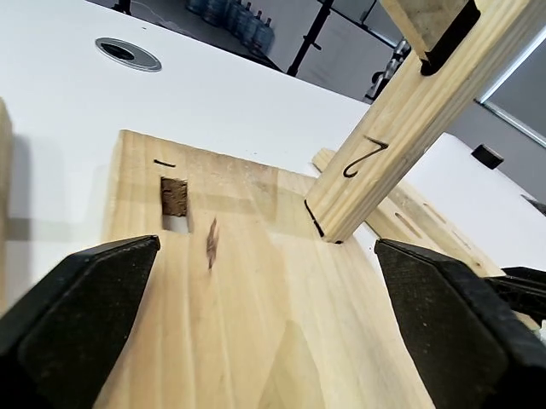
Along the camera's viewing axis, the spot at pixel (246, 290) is 4 inches out.
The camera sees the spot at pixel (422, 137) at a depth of 5 inches.
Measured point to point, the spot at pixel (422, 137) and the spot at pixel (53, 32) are 11 inches apart.
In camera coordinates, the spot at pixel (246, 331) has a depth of 4 inches.
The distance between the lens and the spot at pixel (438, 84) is 5 inches.
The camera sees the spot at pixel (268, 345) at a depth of 4 inches.
